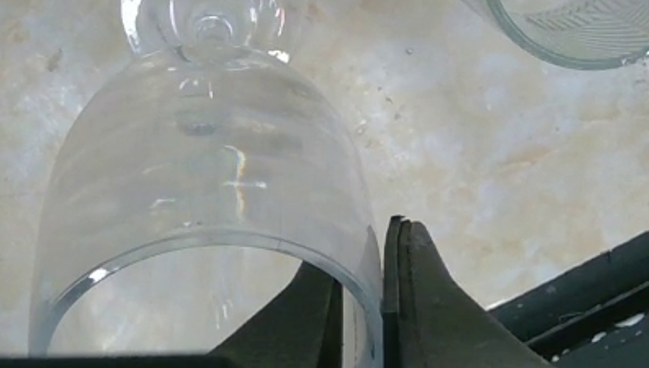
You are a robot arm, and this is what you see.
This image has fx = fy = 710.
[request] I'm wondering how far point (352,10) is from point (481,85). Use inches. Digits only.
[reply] 2.5
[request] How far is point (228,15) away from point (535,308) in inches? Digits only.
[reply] 8.0
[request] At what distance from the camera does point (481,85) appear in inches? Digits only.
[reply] 11.8
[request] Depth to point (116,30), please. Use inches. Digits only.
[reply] 11.3
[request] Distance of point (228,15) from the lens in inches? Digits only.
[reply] 11.2
